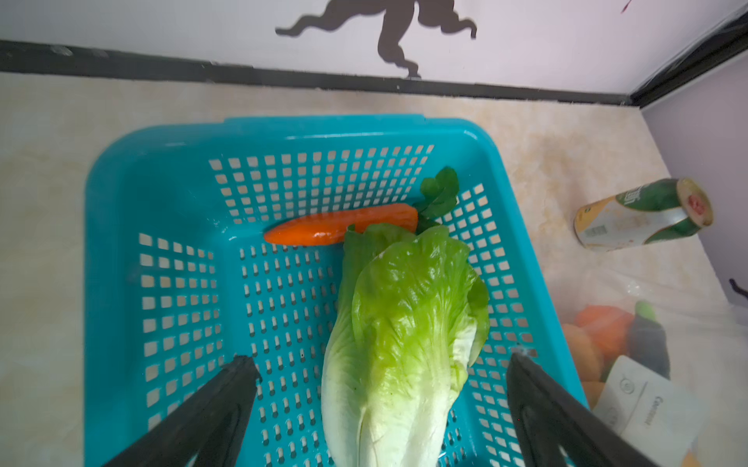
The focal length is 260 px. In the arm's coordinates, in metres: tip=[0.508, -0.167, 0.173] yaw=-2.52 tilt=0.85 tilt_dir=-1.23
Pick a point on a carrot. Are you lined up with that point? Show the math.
Carrot: pixel (318, 229)
Spot straight below the gripper: (333, 348)
Error right in the picture ≈ -0.013 m
Error up in the picture ≈ 0.090 m
Picture right, in the arm's axes = (cos(yaw), sin(yaw)) = (cos(-2.52), sin(-2.52)) = (-0.813, -0.582)
Picture up, in the arm's axes = (-sin(yaw), cos(yaw)) = (0.582, -0.813)
Move = error right · picture right + error up · picture up = -0.013 · (-0.813, -0.582) + 0.090 · (0.582, -0.813) = (0.063, -0.066) m
New position = tip + move = (0.508, -0.167) + (0.063, -0.066) = (0.571, -0.233) m
Distance to move = √(0.063² + (-0.066)²) = 0.091 m
Lined up (within 0.02 m)? 0.091 ≥ 0.02, so no
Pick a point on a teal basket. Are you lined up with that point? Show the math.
Teal basket: pixel (198, 294)
Spot straight below the gripper: (333, 348)
Error right in the picture ≈ -0.093 m
Error up in the picture ≈ 0.033 m
Picture right, in the arm's axes = (cos(yaw), sin(yaw)) = (cos(-2.52), sin(-2.52)) = (-0.813, -0.582)
Picture up, in the arm's axes = (-sin(yaw), cos(yaw)) = (0.582, -0.813)
Move = error right · picture right + error up · picture up = -0.093 · (-0.813, -0.582) + 0.033 · (0.582, -0.813) = (0.095, 0.027) m
New position = tip + move = (0.508, -0.167) + (0.095, 0.027) = (0.603, -0.140) m
Distance to move = √(0.095² + 0.027²) = 0.099 m
Lined up (within 0.02 m)? 0.099 ≥ 0.02, so no
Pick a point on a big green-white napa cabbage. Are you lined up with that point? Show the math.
Big green-white napa cabbage: pixel (409, 336)
Spot straight below the gripper: (333, 348)
Error right in the picture ≈ 0.041 m
Error up in the picture ≈ 0.008 m
Picture right, in the arm's axes = (cos(yaw), sin(yaw)) = (cos(-2.52), sin(-2.52)) = (-0.813, -0.582)
Picture up, in the arm's axes = (-sin(yaw), cos(yaw)) = (0.582, -0.813)
Move = error right · picture right + error up · picture up = 0.041 · (-0.813, -0.582) + 0.008 · (0.582, -0.813) = (-0.029, -0.030) m
New position = tip + move = (0.508, -0.167) + (-0.029, -0.030) = (0.479, -0.197) m
Distance to move = √((-0.029)² + (-0.030)²) = 0.042 m
Lined up (within 0.02 m)? 0.042 ≥ 0.02, so no
